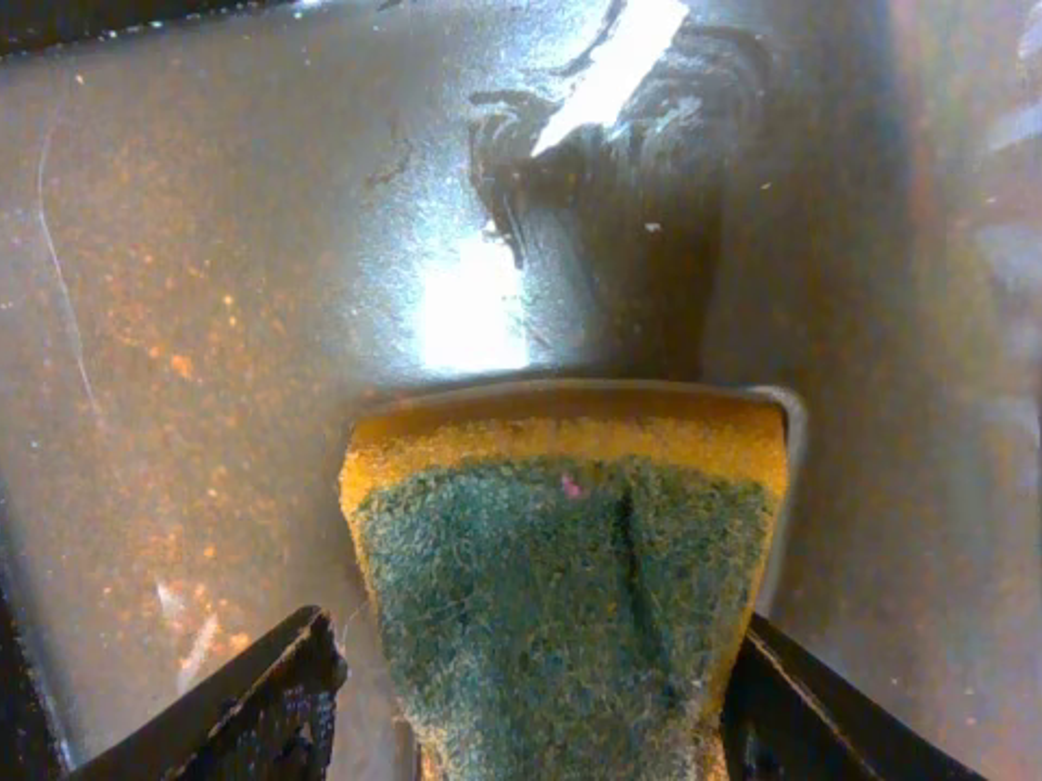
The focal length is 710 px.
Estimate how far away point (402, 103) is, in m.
0.089
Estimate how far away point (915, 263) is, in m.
0.087
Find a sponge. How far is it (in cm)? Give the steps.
Pixel: (561, 513)
Opposite edges: (368, 584), (759, 581)
Apparent size = √((759 - 368)² + (584 - 581)²) = 391 px
Actual size ≈ 4.5 cm
Distance = focal length × actual size / apparent size = 710 × 4.5 / 391 = 8.2 cm
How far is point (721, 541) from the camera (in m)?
0.076
